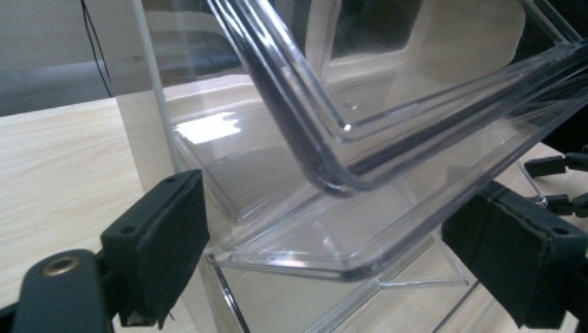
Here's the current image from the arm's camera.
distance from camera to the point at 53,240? Approx. 243 mm
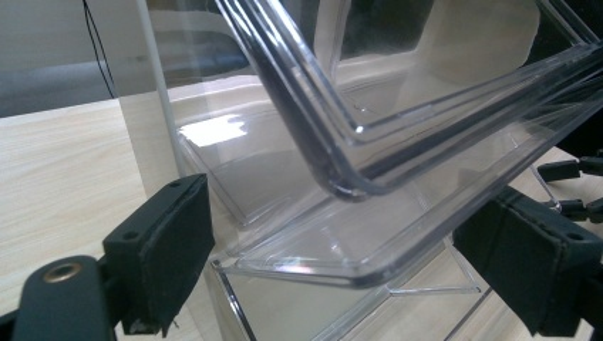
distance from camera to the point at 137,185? Approx. 299 mm
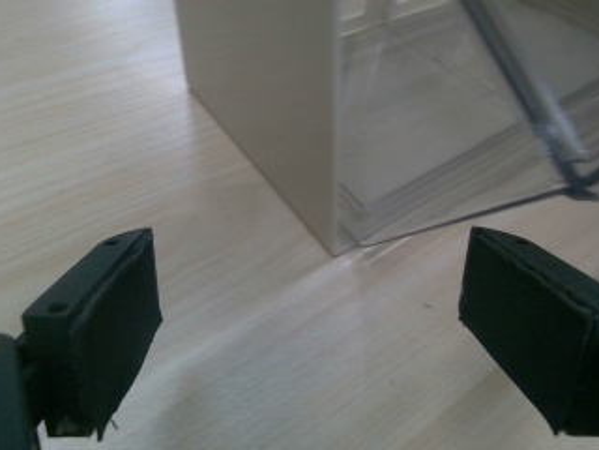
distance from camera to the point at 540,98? Approx. 231 mm
